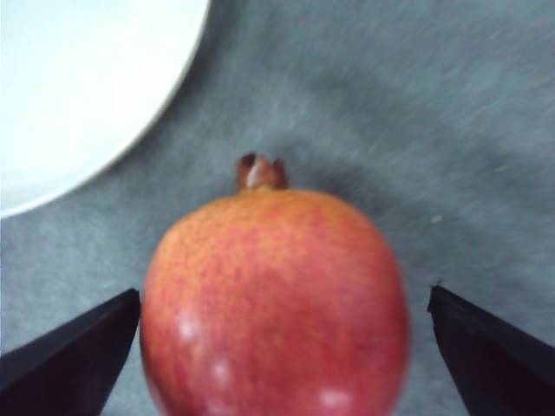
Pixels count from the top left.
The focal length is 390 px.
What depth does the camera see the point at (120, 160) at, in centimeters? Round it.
16 centimeters
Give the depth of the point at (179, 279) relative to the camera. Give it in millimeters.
89 millimeters
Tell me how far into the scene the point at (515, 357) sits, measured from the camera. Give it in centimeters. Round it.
8 centimeters
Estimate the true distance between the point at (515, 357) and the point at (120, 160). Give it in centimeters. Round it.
15 centimeters
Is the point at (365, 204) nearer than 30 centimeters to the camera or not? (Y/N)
Y
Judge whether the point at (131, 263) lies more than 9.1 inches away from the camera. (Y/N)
N
